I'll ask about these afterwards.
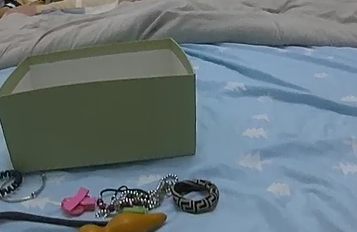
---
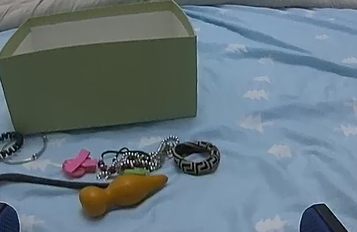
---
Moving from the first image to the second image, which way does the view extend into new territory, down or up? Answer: down
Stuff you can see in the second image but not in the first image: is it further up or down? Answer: down
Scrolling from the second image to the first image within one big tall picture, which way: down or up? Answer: up
